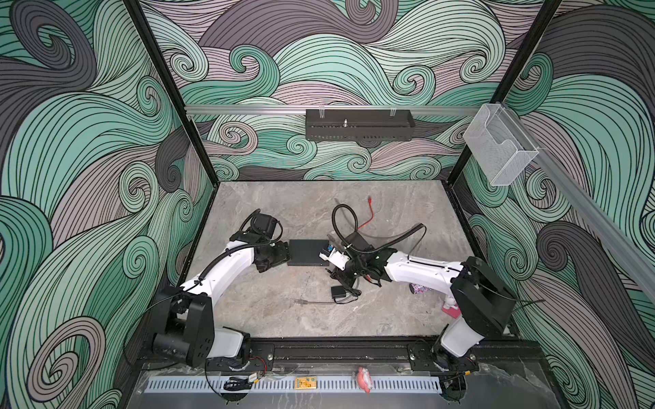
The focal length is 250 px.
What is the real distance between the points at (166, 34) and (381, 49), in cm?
69.7
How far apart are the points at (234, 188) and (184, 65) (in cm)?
54.4
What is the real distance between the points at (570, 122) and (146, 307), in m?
1.373
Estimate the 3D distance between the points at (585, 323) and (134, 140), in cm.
135.5
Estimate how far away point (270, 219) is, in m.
0.728
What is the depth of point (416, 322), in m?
0.824
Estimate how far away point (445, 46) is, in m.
0.834
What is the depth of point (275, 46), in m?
0.831
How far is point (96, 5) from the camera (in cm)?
62.7
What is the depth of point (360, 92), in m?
0.952
